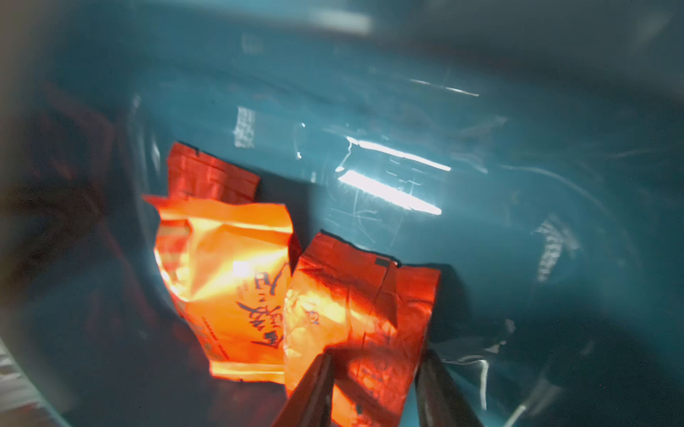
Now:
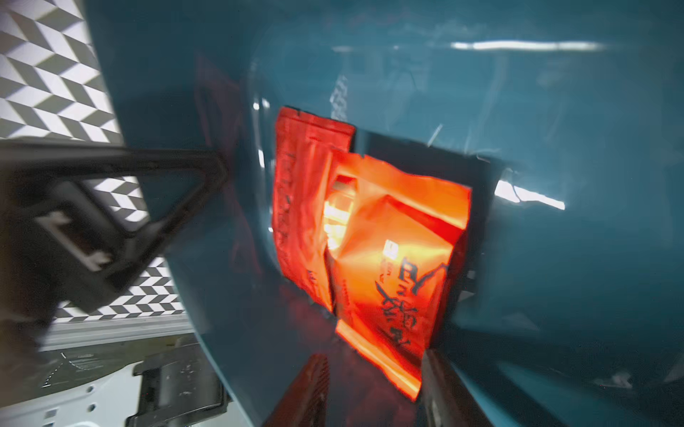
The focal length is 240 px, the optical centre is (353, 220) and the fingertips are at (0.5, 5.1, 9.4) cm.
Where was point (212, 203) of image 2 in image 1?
[78, 246]
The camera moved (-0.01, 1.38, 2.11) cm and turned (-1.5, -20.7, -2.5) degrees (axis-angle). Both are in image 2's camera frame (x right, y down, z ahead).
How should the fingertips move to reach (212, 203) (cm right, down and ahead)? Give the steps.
Match in image 1: (78, 246)
Lens distortion: small, but non-square pixels can throw off triangulation
Depth ≈ 14.8 cm
Right of the camera = (x − centre x) × depth / focal length = (212 − 353) × 14.8 / 240 = -8.7 cm
Down from the camera = (y − centre y) × depth / focal length = (203 − 220) × 14.8 / 240 = -1.0 cm
Offset = (right, down, depth) − fingertips = (-8.7, -1.0, 14.8) − (0.5, 5.1, 9.4) = (-9.2, -6.1, 5.4) cm
Between the fingers? no
